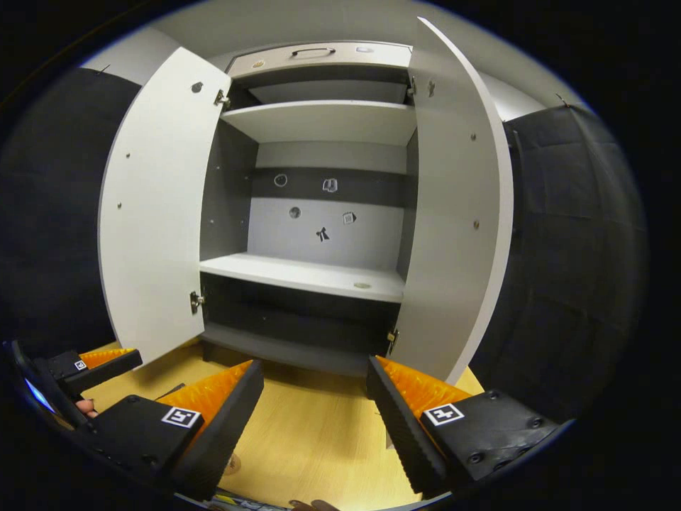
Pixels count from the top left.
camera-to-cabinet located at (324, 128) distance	53.8 centimetres
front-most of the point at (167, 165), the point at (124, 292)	The point at (124, 292)
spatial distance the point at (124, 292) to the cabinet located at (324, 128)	64.4 centimetres
